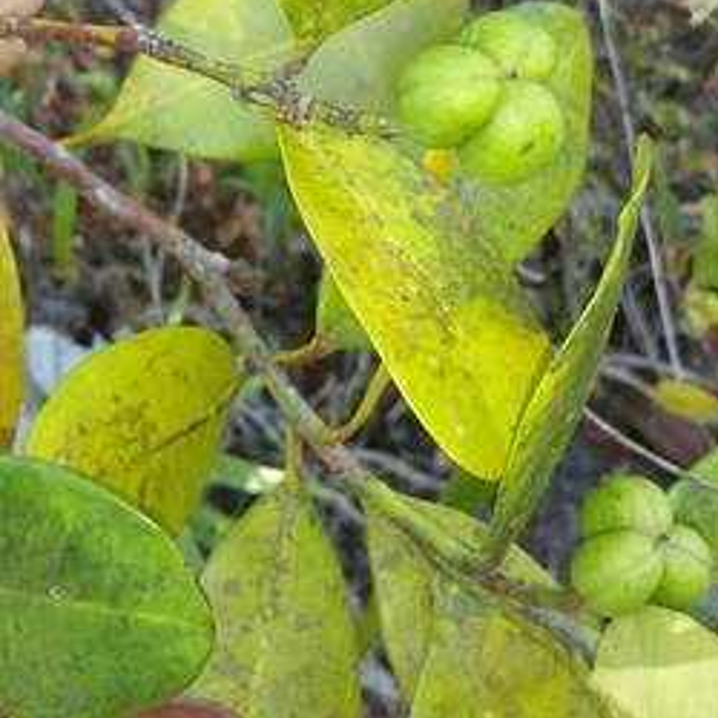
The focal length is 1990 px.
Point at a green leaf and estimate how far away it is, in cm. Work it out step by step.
Pixel: (567, 380)
Edges: (498, 549), (647, 139)
Size in the image = √((647 - 498)² + (549 - 139)²) = 436 px
Physical size ≈ 6.3 cm
Depth = focal length × physical size / size in the image = 1990 × 6.3 / 436 = 28.8 cm
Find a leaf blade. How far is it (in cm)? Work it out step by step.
Pixel: (420, 288)
Edges: (320, 130), (509, 443)
Size in the image = √((509 - 320)² + (443 - 130)²) = 366 px
Physical size ≈ 5.8 cm
Depth = focal length × physical size / size in the image = 1990 × 5.8 / 366 = 31.5 cm
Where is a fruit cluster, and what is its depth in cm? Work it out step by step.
Pixel: (486, 99)
Edges: (443, 44), (541, 168)
Size in the image = √((541 - 443)² + (168 - 44)²) = 158 px
Physical size ≈ 2.4 cm
Depth = focal length × physical size / size in the image = 1990 × 2.4 / 158 = 30.2 cm
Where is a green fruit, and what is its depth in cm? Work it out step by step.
Pixel: (446, 96)
Edges: (406, 133), (486, 56)
Size in the image = √((486 - 406)² + (133 - 56)²) = 111 px
Physical size ≈ 1.7 cm
Depth = focal length × physical size / size in the image = 1990 × 1.7 / 111 = 30.5 cm
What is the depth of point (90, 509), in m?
0.297
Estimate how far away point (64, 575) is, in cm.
30.1
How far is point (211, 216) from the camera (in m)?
0.681
